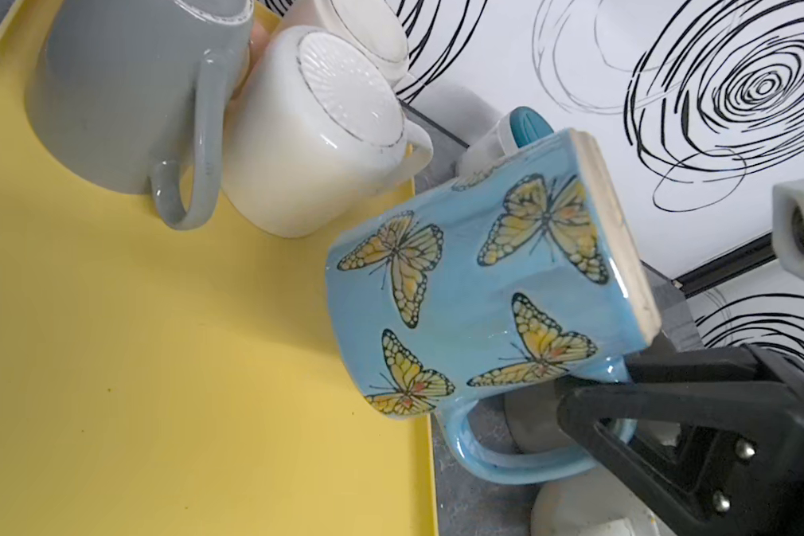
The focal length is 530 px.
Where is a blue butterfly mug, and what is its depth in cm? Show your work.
Pixel: (491, 293)
Edges: (353, 382), (644, 275)
Size in pixels = √((644 − 353)² + (382 − 275)²) = 310 px
Physical size ≈ 10.6 cm
Depth = focal length × physical size / size in pixels = 530 × 10.6 / 310 = 18.1 cm
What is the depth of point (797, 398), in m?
0.18
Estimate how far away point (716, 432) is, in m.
0.22
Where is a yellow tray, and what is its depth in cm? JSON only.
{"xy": [67, 403], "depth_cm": 21.5}
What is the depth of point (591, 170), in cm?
15.9
